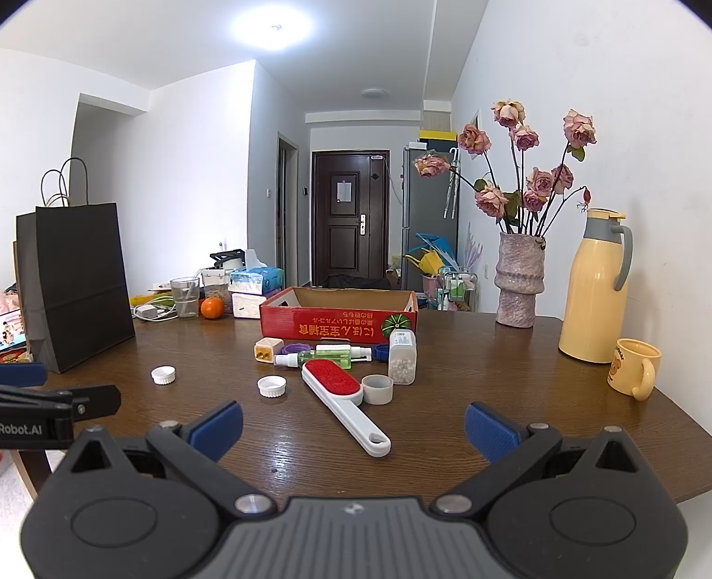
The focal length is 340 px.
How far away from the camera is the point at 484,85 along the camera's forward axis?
6.473 feet

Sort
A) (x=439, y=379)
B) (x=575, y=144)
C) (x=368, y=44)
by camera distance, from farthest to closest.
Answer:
(x=368, y=44), (x=575, y=144), (x=439, y=379)

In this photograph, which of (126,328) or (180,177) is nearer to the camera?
(126,328)

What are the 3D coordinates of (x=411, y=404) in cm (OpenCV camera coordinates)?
(7.7, 15.6, 44.5)

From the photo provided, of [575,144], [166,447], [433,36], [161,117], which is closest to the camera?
[166,447]

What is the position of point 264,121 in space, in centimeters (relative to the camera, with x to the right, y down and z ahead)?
(-95.1, -178.5, 321.1)

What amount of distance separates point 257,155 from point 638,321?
3.335 metres

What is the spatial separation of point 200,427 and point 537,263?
841mm

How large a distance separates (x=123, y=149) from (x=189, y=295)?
353.2 centimetres

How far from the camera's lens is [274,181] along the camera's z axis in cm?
366.0

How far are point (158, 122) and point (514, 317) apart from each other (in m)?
3.822

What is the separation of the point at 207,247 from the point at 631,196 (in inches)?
129.03

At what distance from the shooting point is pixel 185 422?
37.4 centimetres

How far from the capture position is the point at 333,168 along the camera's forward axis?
4950 mm

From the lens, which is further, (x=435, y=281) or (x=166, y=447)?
(x=435, y=281)

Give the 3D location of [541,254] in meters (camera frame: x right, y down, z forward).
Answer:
(0.460, -0.096, 0.763)

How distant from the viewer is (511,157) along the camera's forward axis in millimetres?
1570

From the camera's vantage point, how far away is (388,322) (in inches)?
26.15

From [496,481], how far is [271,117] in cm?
395.8

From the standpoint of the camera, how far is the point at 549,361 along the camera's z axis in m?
0.582

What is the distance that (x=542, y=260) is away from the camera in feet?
2.515

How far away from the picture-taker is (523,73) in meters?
1.226
